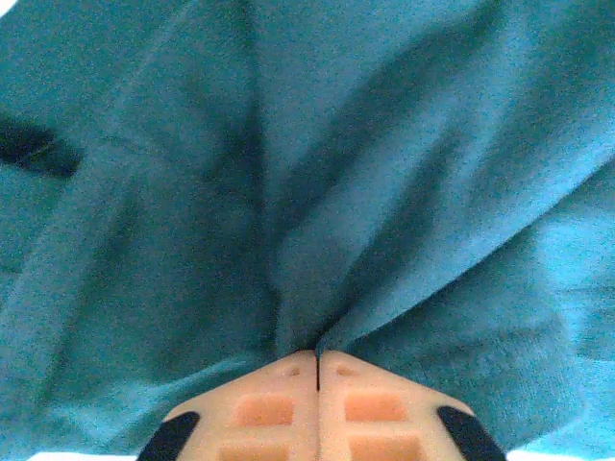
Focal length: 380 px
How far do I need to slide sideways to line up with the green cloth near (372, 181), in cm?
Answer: 1.3 centimetres right
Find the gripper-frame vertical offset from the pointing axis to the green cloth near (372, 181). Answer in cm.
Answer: 4.3 centimetres up
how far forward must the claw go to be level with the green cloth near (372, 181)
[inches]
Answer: 0.7 inches
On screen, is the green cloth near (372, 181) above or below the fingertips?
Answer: above
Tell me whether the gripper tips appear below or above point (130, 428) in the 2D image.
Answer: above
